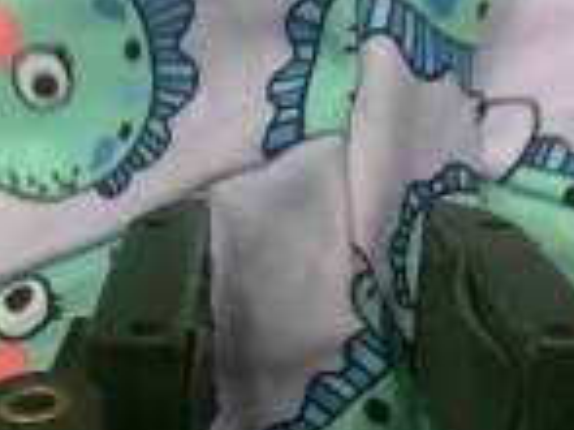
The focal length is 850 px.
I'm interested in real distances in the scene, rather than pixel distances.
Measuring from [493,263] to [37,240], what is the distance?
0.222 ft

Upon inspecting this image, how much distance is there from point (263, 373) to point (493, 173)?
0.140 feet

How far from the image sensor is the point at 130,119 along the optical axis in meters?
0.14

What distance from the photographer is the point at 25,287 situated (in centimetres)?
11.9

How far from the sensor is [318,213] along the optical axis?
0.12m

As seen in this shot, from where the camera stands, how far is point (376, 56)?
0.12 metres

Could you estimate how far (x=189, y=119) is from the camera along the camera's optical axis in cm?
13.5

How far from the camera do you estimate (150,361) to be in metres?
0.07

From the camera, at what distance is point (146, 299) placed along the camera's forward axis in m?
0.08

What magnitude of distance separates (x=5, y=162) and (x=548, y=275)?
0.291 feet

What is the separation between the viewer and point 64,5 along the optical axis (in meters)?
0.14

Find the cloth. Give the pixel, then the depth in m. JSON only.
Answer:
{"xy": [310, 322], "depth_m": 0.110}

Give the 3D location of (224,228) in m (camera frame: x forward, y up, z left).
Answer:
(0.118, -0.002, 0.009)

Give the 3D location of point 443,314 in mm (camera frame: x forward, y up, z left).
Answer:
(94, -11, -17)

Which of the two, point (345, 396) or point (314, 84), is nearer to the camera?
point (345, 396)

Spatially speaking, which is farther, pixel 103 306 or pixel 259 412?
pixel 259 412

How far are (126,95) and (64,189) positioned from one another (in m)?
0.02
